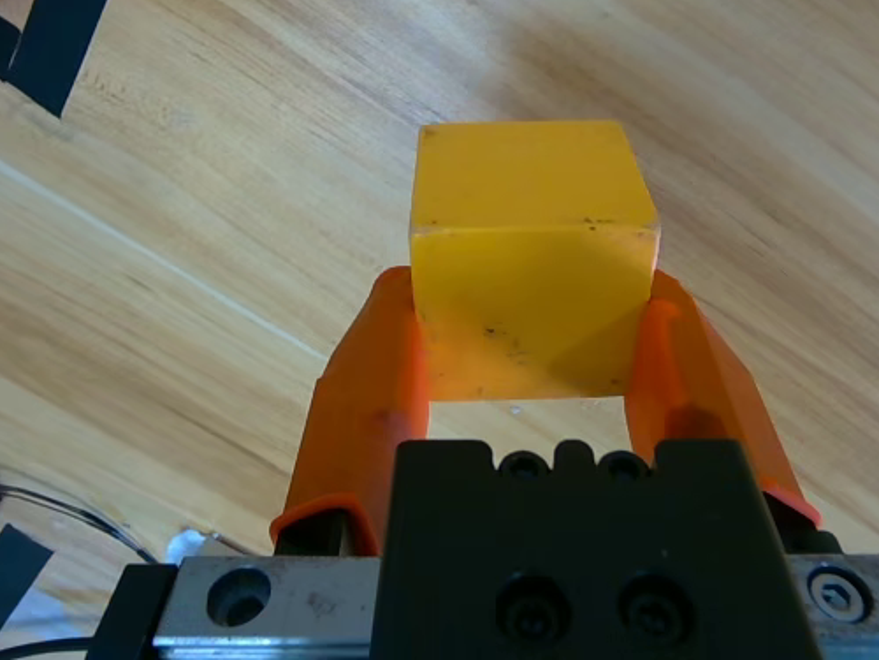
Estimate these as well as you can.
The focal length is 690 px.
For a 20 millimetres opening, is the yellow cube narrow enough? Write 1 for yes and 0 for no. 0
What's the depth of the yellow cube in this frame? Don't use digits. one hundred seventeen millimetres
